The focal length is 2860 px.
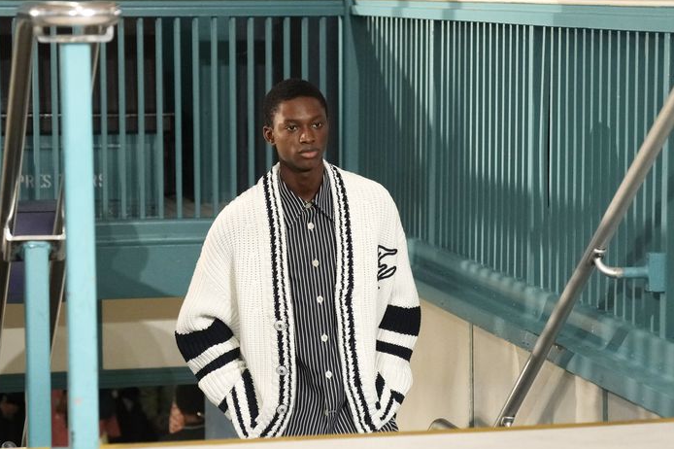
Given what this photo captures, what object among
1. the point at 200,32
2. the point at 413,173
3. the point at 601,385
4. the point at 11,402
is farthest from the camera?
the point at 11,402

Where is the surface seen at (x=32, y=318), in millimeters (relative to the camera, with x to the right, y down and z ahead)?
(-569, 175, 5343)

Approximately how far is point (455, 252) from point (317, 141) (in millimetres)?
4810

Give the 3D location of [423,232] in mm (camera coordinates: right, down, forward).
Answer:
(400, 38, 13156)

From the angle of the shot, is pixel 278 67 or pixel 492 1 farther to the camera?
pixel 278 67

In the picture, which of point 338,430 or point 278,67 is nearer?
point 338,430

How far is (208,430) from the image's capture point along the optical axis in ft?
74.5

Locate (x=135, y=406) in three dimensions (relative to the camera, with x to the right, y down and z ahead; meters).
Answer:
(-1.61, 1.46, 22.89)

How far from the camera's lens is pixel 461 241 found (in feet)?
40.1

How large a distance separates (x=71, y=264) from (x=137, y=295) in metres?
10.3

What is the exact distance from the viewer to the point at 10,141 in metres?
5.70

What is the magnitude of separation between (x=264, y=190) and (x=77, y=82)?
10.6ft

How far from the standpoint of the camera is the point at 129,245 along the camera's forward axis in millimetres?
14607

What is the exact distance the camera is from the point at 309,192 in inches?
296

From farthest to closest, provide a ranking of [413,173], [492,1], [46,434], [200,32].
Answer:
[200,32], [413,173], [492,1], [46,434]

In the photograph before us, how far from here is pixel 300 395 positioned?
290 inches

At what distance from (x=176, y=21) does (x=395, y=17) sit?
4.09 feet

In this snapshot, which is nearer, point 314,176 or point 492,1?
point 314,176

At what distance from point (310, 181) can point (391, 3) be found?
607 cm

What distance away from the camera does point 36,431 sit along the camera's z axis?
17.4 feet

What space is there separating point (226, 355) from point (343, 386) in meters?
0.37

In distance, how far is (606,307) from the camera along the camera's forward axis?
369 inches

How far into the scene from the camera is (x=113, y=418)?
22048mm
